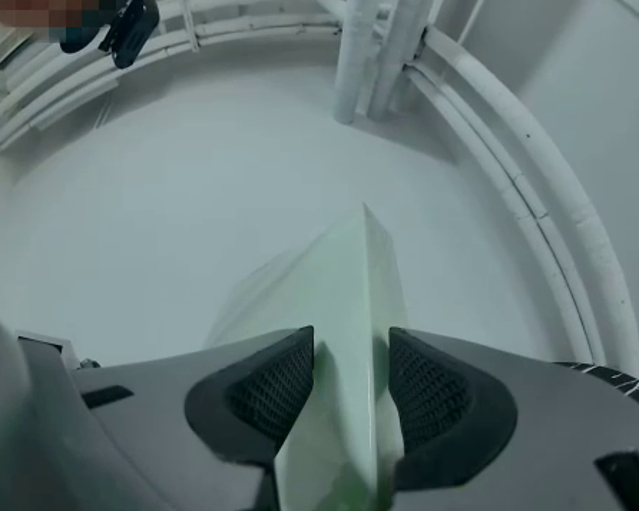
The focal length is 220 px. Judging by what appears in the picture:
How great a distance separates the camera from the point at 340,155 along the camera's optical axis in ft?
3.02

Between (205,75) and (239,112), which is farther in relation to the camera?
(205,75)

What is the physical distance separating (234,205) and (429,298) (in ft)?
2.74

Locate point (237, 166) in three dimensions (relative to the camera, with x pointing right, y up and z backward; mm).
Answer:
(-369, 378, -883)

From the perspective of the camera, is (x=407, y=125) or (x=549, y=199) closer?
(x=549, y=199)

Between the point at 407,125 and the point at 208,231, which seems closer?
the point at 208,231

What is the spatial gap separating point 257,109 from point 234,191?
20.68 inches

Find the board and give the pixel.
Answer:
(348, 395)

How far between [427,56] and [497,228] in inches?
34.91

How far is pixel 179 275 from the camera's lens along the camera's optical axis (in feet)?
2.46

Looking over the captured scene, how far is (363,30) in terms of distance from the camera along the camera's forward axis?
0.54 m

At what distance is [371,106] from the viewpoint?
0.94 m

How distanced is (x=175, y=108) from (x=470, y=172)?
1.68 meters

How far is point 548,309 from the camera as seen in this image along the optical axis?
65.7 centimetres

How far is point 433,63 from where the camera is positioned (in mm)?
657

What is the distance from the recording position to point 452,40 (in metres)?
0.48

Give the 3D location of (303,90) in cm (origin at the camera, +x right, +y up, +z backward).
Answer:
(-12.4, 94.7, -105.1)

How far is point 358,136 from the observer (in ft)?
3.15
